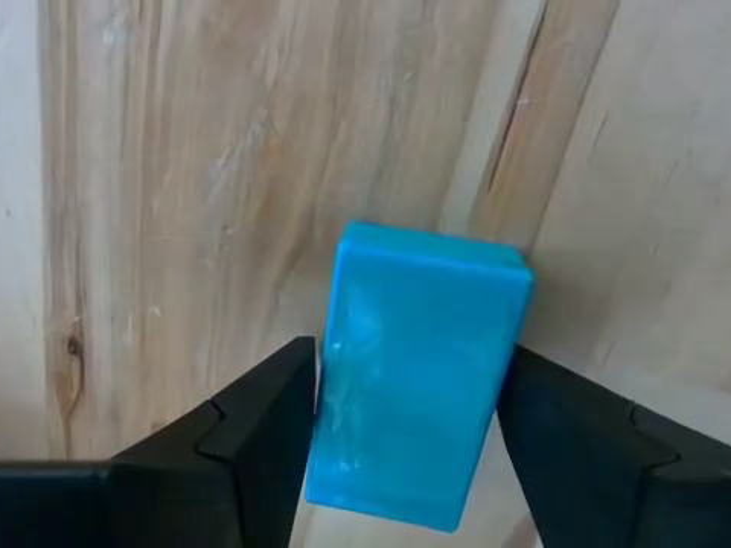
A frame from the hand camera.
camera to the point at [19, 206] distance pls about 10.6 centimeters
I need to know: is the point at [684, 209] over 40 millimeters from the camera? yes
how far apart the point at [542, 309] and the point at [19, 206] about 11.6 centimeters
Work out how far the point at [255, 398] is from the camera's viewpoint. about 7.4 centimeters
